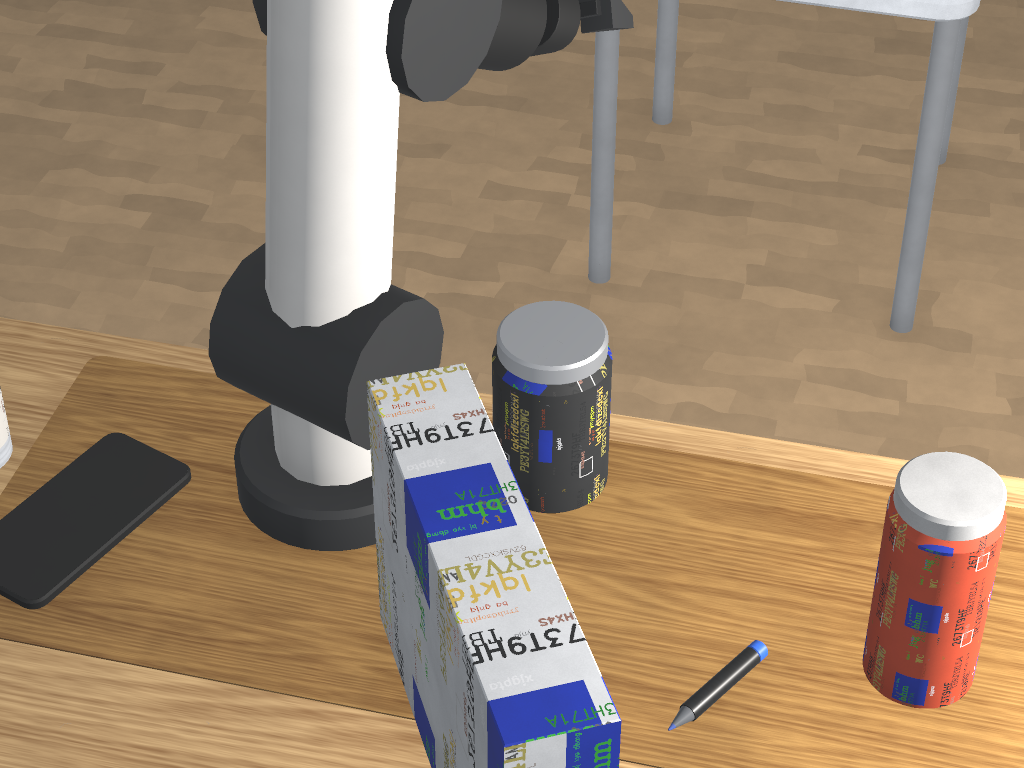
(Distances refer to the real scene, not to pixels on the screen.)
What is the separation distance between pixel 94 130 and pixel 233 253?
36.4 centimetres

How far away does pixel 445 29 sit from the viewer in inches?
46.04

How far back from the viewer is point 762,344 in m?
2.50

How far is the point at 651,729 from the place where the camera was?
3.935 feet

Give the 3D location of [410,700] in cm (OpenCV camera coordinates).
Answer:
(-6.0, 18.6, 120.8)

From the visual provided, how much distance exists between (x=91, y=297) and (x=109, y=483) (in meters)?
1.26

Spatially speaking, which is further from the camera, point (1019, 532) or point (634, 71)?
point (634, 71)

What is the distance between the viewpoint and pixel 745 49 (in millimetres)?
3028

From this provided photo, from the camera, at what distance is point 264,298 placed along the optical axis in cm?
125.0

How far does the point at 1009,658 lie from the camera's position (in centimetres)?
124.2

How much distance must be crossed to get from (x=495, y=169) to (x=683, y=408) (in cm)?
54.5

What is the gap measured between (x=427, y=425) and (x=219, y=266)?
1546 millimetres

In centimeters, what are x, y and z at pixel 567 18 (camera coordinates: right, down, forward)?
(3.5, -23.1, 130.4)

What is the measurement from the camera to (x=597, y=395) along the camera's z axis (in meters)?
1.28

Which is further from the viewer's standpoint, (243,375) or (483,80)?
(483,80)

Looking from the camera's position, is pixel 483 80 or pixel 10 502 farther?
pixel 483 80

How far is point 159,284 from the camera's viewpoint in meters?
2.59
